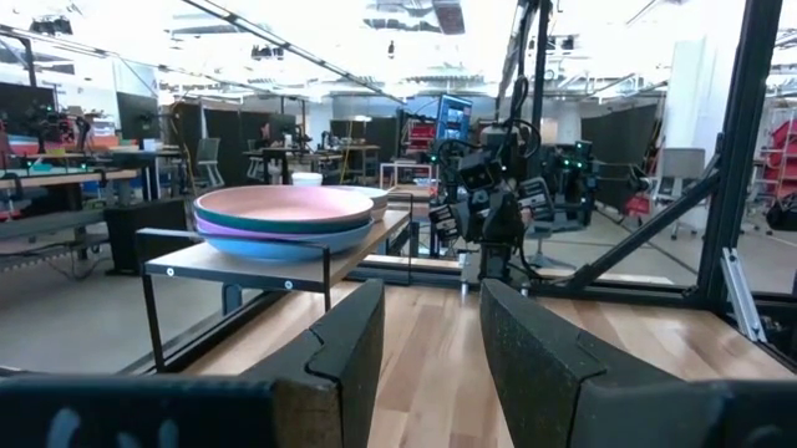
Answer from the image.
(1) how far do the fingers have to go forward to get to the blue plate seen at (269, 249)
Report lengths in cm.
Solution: Around 25.7cm to go.
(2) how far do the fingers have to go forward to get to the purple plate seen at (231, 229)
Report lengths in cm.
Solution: Around 25.8cm to go.
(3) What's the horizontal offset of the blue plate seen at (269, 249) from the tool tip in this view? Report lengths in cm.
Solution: Approximately 13.6cm to the left.
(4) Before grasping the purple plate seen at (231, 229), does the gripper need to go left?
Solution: yes
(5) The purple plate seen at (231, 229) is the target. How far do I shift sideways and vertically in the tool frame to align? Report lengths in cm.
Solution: It's 17.1cm to the left and 7.6cm down.
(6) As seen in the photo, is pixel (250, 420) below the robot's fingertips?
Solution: Yes.
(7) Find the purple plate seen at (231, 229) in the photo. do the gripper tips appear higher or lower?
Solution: The gripper tips are lower in the photo.
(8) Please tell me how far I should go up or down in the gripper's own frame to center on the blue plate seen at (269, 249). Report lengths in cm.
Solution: You'd move 9.6cm down.
